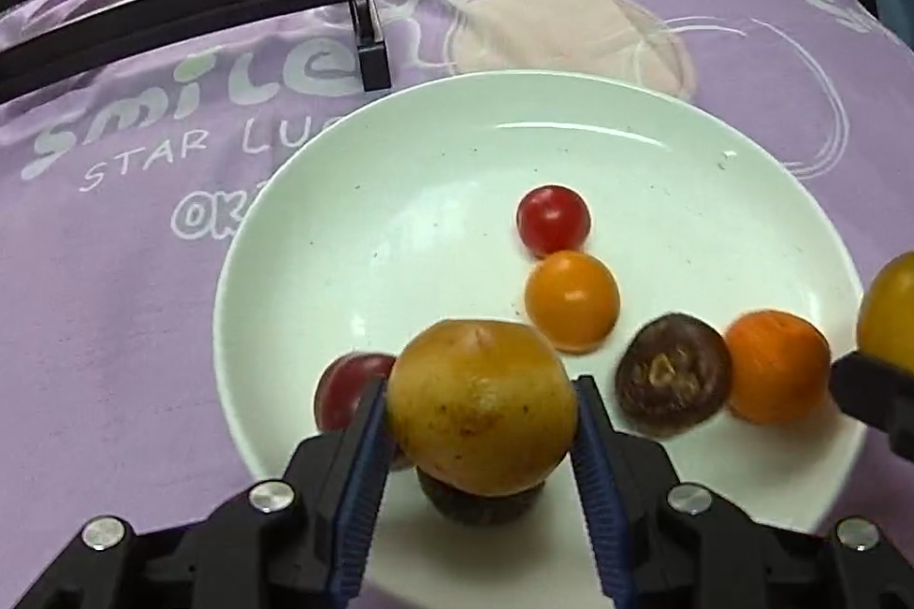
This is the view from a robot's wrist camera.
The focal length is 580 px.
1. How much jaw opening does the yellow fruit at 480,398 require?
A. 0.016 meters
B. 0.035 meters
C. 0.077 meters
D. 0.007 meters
B. 0.035 meters
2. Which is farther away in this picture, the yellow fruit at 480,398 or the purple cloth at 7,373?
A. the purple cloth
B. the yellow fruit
A. the purple cloth
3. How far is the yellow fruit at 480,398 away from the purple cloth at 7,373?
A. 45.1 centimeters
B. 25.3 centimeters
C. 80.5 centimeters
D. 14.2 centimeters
B. 25.3 centimeters
